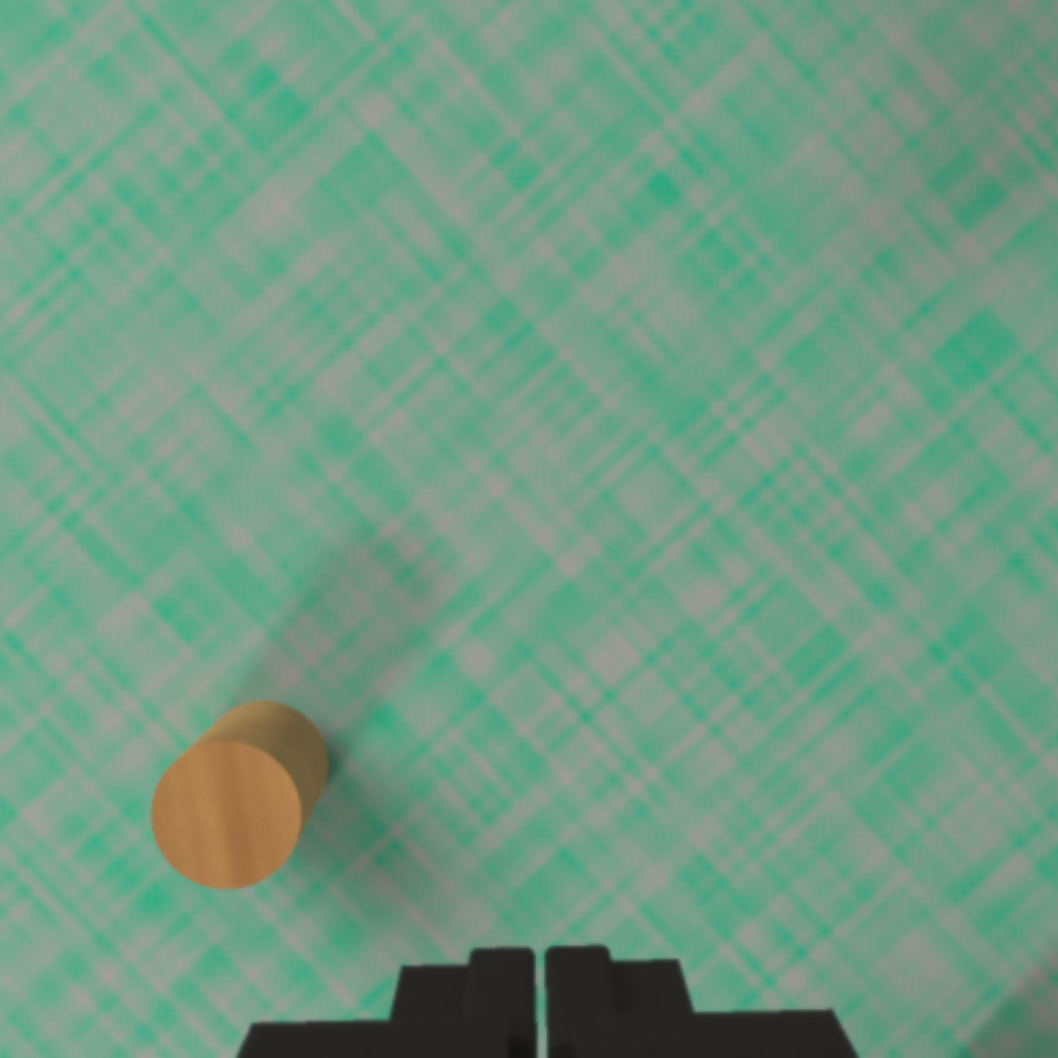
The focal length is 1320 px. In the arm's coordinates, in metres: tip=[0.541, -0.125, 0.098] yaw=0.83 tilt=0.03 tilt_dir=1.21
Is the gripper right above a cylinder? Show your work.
Cylinder: pixel (241, 796)
Spot straight below the gripper: (516, 786)
Gap right in the picture: about -0.045 m
Gap up in the picture: about 0.009 m
Picture right, in the arm's axes = (cos(yaw), sin(yaw)) = (cos(0.83), sin(0.83)) = (0.675, 0.738)
Picture up, in the arm's axes = (-sin(yaw), cos(yaw)) = (-0.738, 0.675)
Move = gap right * picture right + gap up * picture up = -0.045 * (0.675, 0.738) + 0.009 * (-0.738, 0.675) = (-0.037, -0.027) m
Target = tip + move = (0.541, -0.125) + (-0.037, -0.027) = (0.504, -0.152) m
Length of the move = sqrt((-0.037)^2 + (-0.027)^2) = 0.046 m
Lined up (within 0.02 m)? 0.046 >= 0.02, so no
